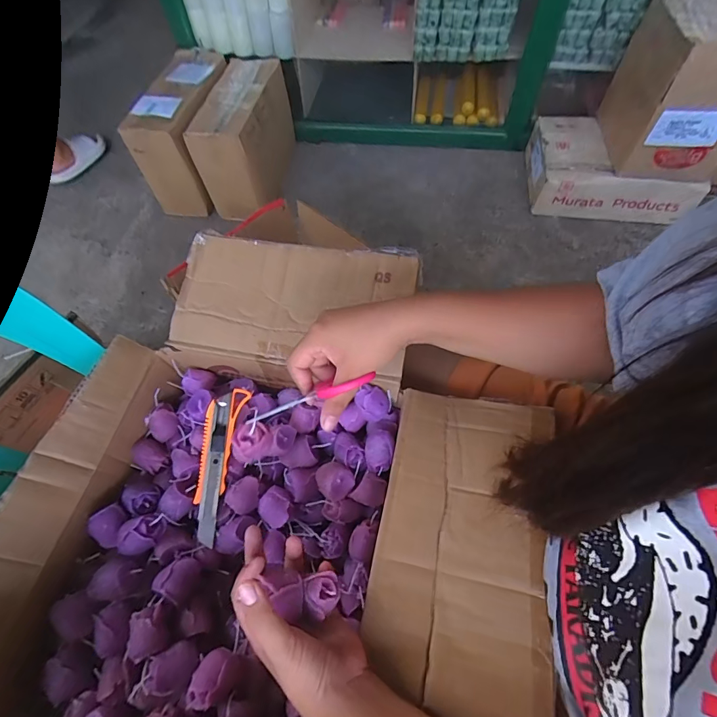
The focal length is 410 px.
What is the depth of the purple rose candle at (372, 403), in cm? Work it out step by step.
Edges: (364, 386), (384, 418)
Actual size across the line of sight ≈ 4.3 cm
Apparent size = sqrt((384 - 364)^2 + (418 - 386)^2) = 38 px
Depth = focal length * actual size / apparent size = 410 * 4.3 / 38 = 46.4 cm
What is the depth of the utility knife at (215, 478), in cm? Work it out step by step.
Edges: (237, 388), (198, 541)
Actual size across the line of sight ≈ 18.0 cm
Apparent size = sqrt((237 - 198)^2 + (541 - 388)^2) = 158 px
Depth = focal length * actual size / apparent size = 410 * 18.0 / 158 = 46.7 cm
